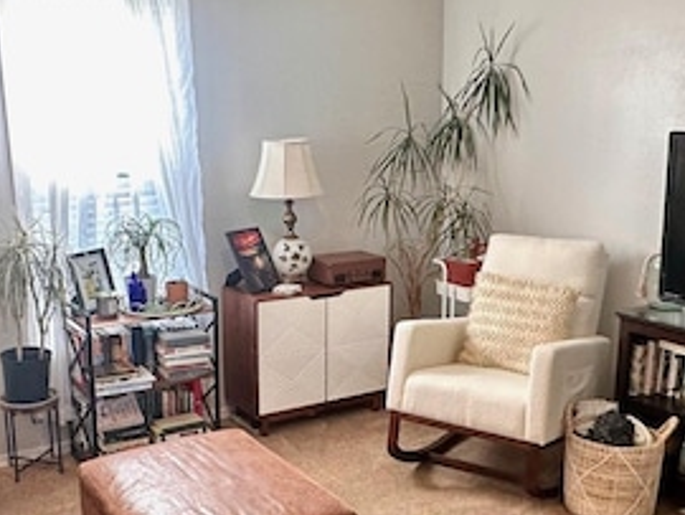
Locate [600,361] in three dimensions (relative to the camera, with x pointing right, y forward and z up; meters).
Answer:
(1.05, 3.42, -0.43)

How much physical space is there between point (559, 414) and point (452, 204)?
164cm

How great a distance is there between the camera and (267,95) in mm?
4138

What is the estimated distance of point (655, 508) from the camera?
125 inches

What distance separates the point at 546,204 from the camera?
4.13m

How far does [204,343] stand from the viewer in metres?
3.69

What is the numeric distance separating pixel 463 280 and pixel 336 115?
107 centimetres

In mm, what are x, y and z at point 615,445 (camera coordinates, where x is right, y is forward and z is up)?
(991, 3017, -687)

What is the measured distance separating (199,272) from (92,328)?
73 cm

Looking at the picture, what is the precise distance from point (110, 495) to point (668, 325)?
2.08 meters

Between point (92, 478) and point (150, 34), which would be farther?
point (150, 34)

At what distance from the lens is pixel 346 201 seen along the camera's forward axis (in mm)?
4464

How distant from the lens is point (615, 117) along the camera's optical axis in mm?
3736

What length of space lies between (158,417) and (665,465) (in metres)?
2.13

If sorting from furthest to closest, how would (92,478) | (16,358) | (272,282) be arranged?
1. (272,282)
2. (16,358)
3. (92,478)

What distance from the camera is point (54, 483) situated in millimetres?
3429

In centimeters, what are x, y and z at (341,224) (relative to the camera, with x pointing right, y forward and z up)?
(-1, 447, 16)

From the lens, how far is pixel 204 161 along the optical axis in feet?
13.1

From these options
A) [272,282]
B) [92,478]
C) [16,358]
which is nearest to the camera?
[92,478]

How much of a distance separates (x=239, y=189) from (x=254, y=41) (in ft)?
2.28

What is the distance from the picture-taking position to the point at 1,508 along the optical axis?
320 centimetres

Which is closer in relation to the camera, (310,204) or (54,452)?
(54,452)
